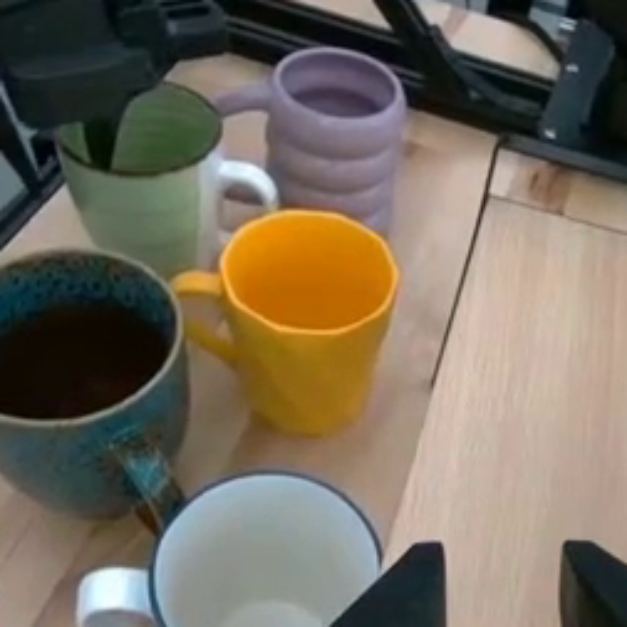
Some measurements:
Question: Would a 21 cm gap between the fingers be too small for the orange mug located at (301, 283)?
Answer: no

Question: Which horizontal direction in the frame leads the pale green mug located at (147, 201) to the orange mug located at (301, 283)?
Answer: right

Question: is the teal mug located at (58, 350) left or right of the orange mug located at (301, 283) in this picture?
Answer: left

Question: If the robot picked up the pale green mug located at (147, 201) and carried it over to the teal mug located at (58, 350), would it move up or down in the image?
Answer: down

